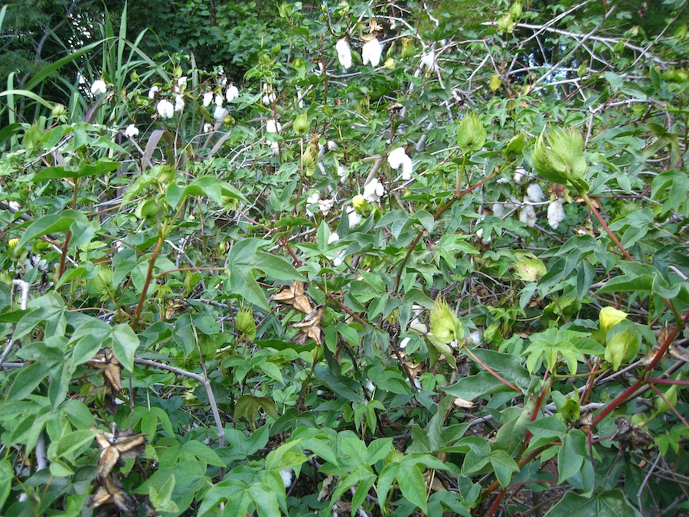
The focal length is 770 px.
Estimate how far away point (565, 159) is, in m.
0.869
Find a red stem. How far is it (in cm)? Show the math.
Pixel: (146, 283)
Edges: (132, 329), (161, 236)
Apparent size = sqrt((161 - 132)^2 + (329 - 236)^2) = 97 px
Real size: about 11.7 cm
Distance from the camera = focal length * real size / apparent size = 770 * 11.7 / 97 = 92.9 cm
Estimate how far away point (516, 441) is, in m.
0.859
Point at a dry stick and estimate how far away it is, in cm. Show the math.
Pixel: (198, 380)
Edges: (134, 358), (224, 431)
Apparent size = sqrt((224 - 134)^2 + (431 - 358)^2) = 116 px
Real size: about 13.4 cm
Distance from the camera = focal length * real size / apparent size = 770 * 13.4 / 116 = 88.9 cm
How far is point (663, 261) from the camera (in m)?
0.987
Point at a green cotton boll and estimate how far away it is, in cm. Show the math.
Pixel: (561, 158)
Edges: (542, 133), (584, 190)
Apparent size = sqrt((584 - 542)^2 + (190 - 133)^2) = 71 px
Real size: about 8.0 cm
Distance from the camera = focal length * real size / apparent size = 770 * 8.0 / 71 = 86.8 cm
